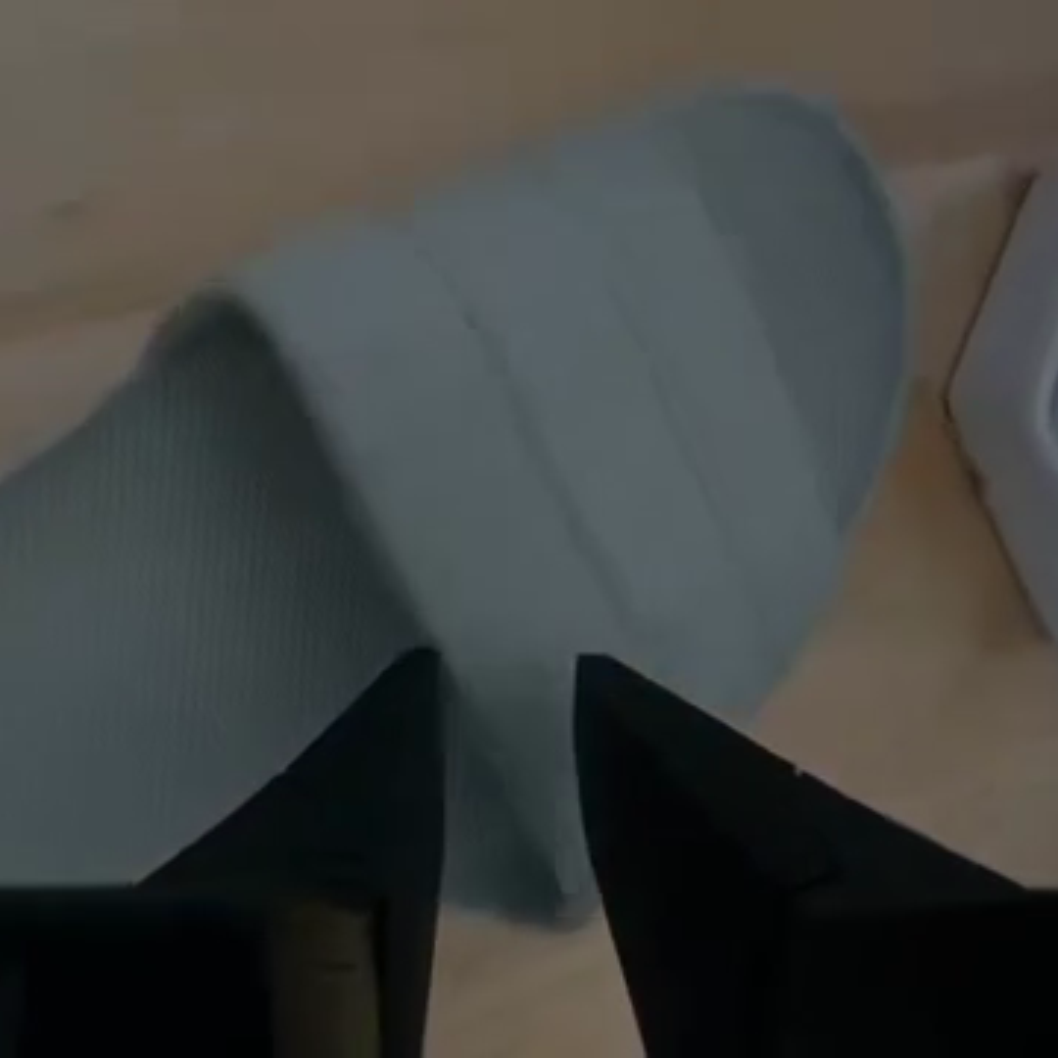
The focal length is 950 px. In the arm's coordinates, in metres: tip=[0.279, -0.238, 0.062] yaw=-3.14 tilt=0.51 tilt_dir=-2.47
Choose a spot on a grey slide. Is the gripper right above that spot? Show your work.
Grey slide: pixel (495, 439)
Going straight down, the gripper lands at: (362, 643)
Offset right in the image ≈ 0.009 m
Offset up in the image ≈ 0.031 m
Image right, in the arm's axes = (cos(yaw), sin(yaw)) = (cos(-3.14), sin(-3.14)) = (-1.000, -0.002)
Image up, in the arm's axes = (-sin(yaw), cos(yaw)) = (0.002, -1.000)
Move = offset right × image right + offset up × image up = 0.009 × (-1.000, -0.002) + 0.031 × (0.002, -1.000) = (-0.009, -0.031) m
New position = tip + move = (0.279, -0.238) + (-0.009, -0.031) = (0.270, -0.269) m
Distance to move = √((-0.009)² + (-0.031)²) = 0.032 m
Lined up (within 0.02 m)? 0.032 ≥ 0.02, so no
